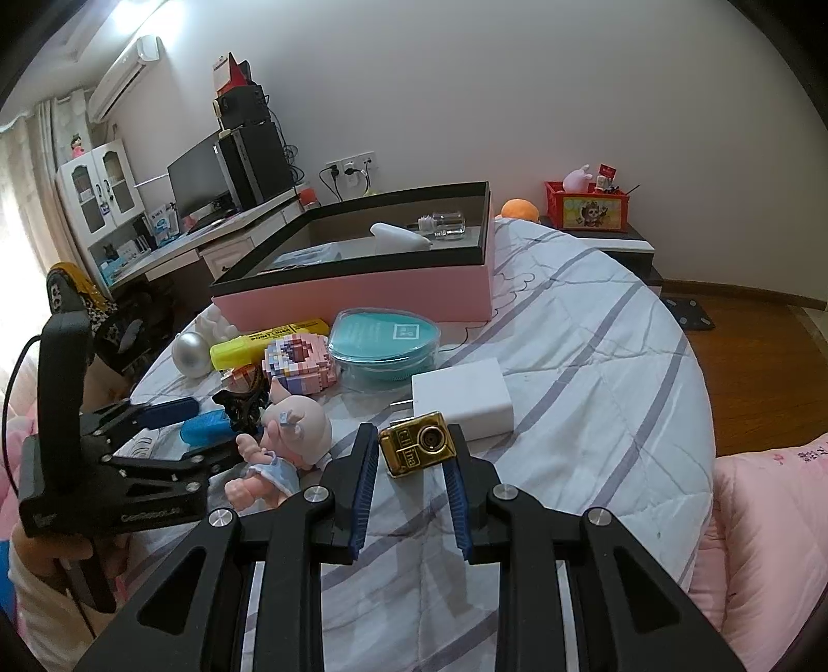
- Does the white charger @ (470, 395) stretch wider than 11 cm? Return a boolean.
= False
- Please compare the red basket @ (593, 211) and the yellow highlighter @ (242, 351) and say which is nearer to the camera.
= yellow highlighter
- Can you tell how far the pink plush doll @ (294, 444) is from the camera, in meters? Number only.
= 0.141
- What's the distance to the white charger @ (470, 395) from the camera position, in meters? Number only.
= 0.154
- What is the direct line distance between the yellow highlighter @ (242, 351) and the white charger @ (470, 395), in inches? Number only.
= 6.6
